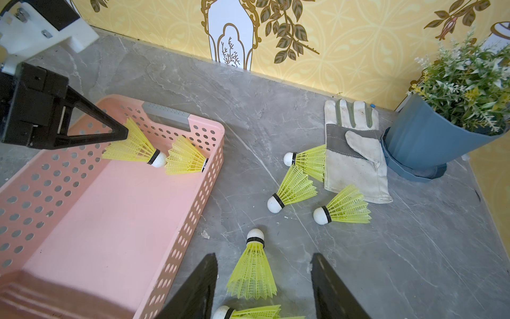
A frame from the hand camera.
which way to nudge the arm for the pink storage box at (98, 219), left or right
Left
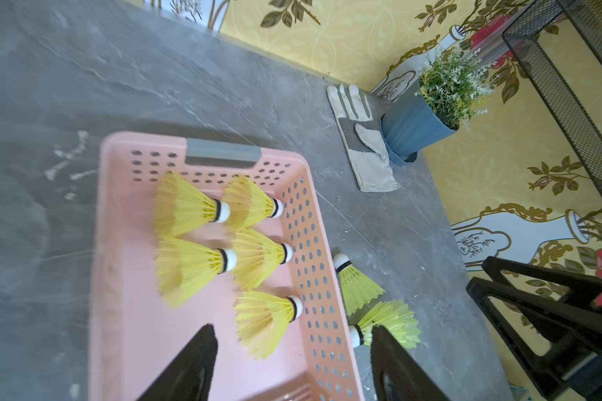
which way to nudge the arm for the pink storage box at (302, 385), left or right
Right
